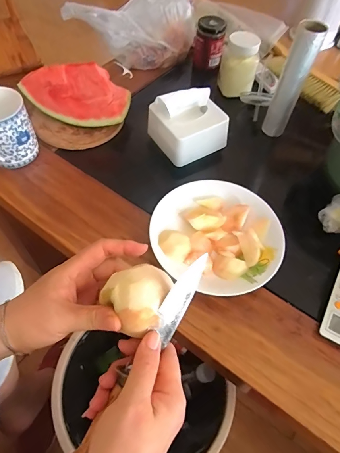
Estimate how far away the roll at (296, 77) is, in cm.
58.2
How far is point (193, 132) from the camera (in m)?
0.525
